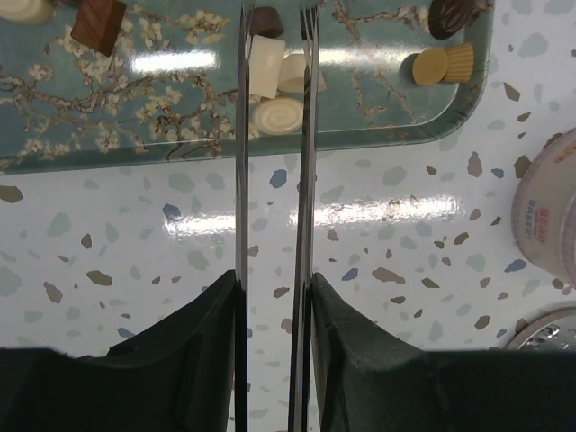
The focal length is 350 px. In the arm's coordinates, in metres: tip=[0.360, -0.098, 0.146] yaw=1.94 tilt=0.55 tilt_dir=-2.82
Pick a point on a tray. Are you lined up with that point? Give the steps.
Tray: at (78, 108)
Going straight down, the gripper lands at: (276, 201)
Offset right in the image ≈ -0.138 m
Offset up in the image ≈ 0.070 m
Image right, in the arm's axes = (cos(yaw), sin(yaw)) = (cos(1.94), sin(1.94)) = (-0.361, 0.933)
Image up, in the arm's axes = (-sin(yaw), cos(yaw)) = (-0.933, -0.361)
Move = offset right × image right + offset up × image up = -0.138 × (-0.361, 0.933) + 0.070 × (-0.933, -0.361) = (-0.015, -0.154) m
Target = tip + move = (0.360, -0.098) + (-0.015, -0.154) = (0.345, -0.252) m
Length of the move = √((-0.015)² + (-0.154)²) = 0.155 m
Lined up (within 0.02 m)? 0.155 ≥ 0.02, so no
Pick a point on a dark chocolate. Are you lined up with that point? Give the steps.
Dark chocolate: at (448, 15)
Going straight down, the gripper lands at: (276, 201)
Offset right in the image ≈ 0.113 m
Offset up in the image ≈ 0.129 m
Image right, in the arm's axes = (cos(yaw), sin(yaw)) = (cos(1.94), sin(1.94)) = (-0.361, 0.933)
Image up, in the arm's axes = (-sin(yaw), cos(yaw)) = (-0.933, -0.361)
Move = offset right × image right + offset up × image up = 0.113 × (-0.361, 0.933) + 0.129 × (-0.933, -0.361) = (-0.161, 0.059) m
Target = tip + move = (0.360, -0.098) + (-0.161, 0.059) = (0.199, -0.039) m
Length of the move = √((-0.161)² + 0.059²) = 0.171 m
Lined up (within 0.02 m)? 0.171 ≥ 0.02, so no
